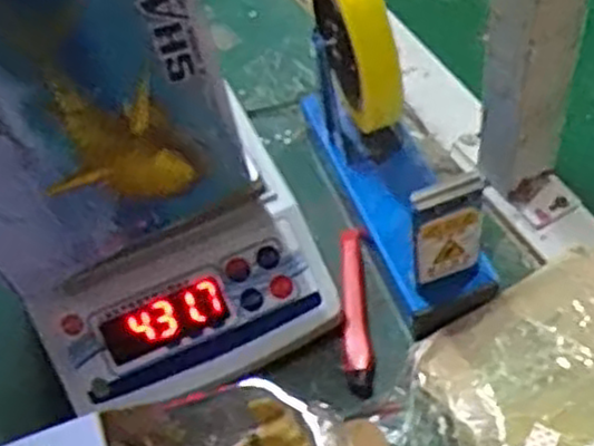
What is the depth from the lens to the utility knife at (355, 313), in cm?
53.7
